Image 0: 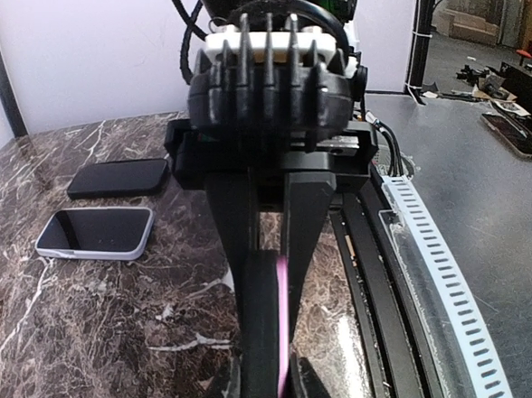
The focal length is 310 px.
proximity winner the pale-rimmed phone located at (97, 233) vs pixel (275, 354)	pixel (275, 354)
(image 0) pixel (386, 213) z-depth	34.8 cm
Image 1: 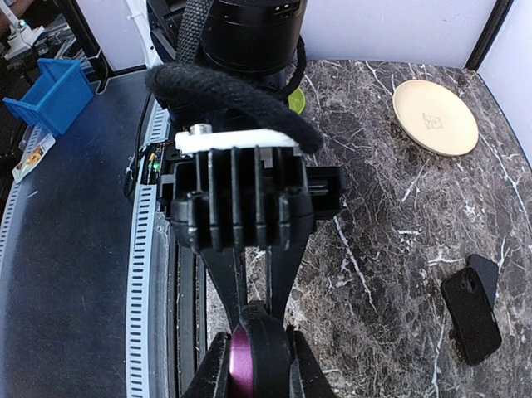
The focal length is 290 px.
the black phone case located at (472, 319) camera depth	32.3 cm
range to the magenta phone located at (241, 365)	7.1 cm
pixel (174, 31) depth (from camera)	17.7 cm
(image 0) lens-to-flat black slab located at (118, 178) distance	40.6 cm
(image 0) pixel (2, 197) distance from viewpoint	40.3 cm
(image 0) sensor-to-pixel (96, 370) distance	20.8 cm
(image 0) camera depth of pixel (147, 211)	34.9 cm
